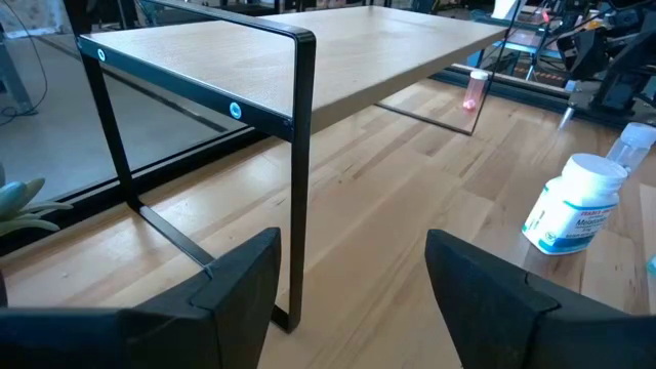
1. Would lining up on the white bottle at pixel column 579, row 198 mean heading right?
Yes
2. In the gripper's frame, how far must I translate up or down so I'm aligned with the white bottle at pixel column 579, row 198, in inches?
Down by 1.6 in
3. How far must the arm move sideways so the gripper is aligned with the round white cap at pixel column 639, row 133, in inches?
Right by 7.5 in
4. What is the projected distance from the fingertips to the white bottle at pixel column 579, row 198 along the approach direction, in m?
0.143 m
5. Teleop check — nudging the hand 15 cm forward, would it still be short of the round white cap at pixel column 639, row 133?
No
